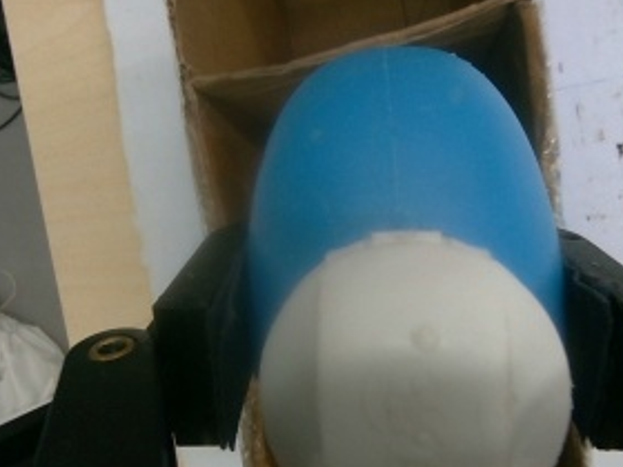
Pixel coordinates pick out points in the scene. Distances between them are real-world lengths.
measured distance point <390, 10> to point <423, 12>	2.0cm
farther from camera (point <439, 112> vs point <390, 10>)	point <390, 10>
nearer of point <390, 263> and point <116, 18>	point <390, 263>
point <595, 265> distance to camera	8.3cm
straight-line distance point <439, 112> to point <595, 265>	3.9cm
